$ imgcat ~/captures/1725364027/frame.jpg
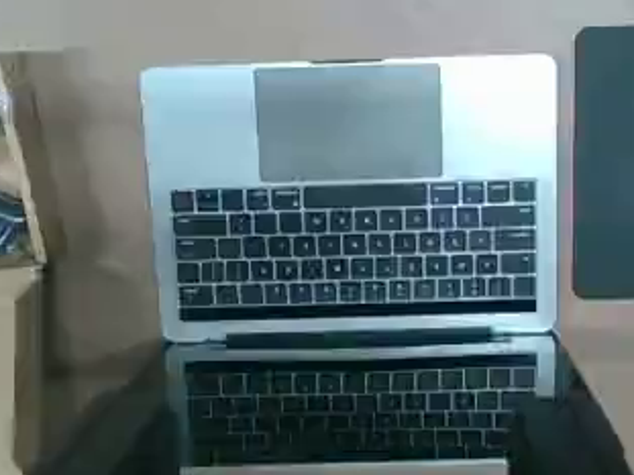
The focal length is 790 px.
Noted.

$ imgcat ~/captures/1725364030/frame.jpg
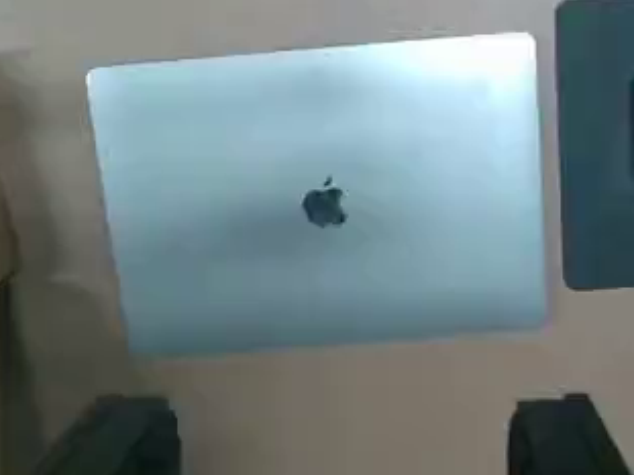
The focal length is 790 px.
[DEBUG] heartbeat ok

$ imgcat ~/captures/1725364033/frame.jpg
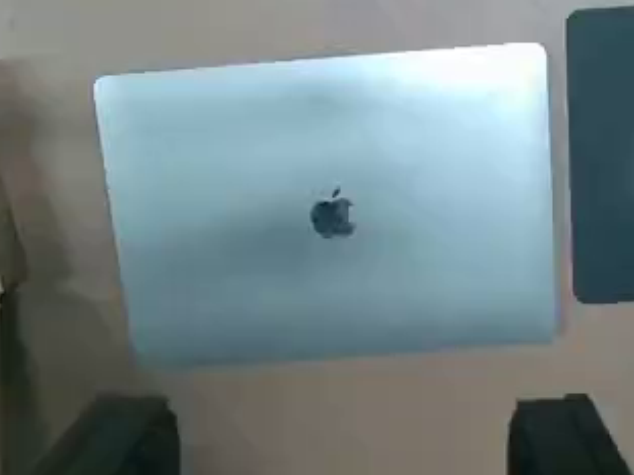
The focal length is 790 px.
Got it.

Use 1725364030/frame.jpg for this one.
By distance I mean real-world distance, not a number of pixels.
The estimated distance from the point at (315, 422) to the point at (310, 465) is 37 mm.
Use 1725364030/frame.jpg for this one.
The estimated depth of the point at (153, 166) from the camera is 564 mm.
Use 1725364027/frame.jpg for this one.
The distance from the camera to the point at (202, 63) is 585 mm.
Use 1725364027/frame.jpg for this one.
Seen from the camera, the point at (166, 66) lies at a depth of 588 mm.
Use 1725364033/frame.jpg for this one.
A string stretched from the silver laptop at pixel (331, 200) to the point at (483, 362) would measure 164 mm.
